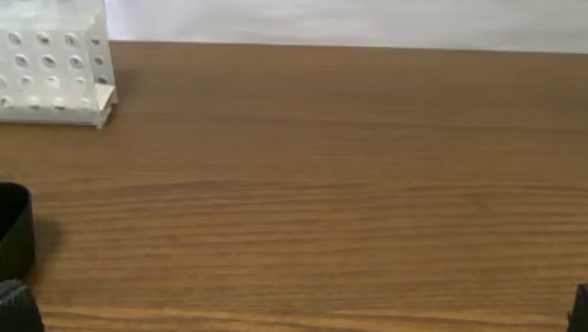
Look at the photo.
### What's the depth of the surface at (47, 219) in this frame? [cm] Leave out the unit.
37.1

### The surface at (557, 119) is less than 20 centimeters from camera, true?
no

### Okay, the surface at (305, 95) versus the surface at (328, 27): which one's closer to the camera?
surface at (305, 95)

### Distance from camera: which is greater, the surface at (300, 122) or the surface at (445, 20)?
surface at (445, 20)

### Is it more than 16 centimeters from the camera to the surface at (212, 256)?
yes

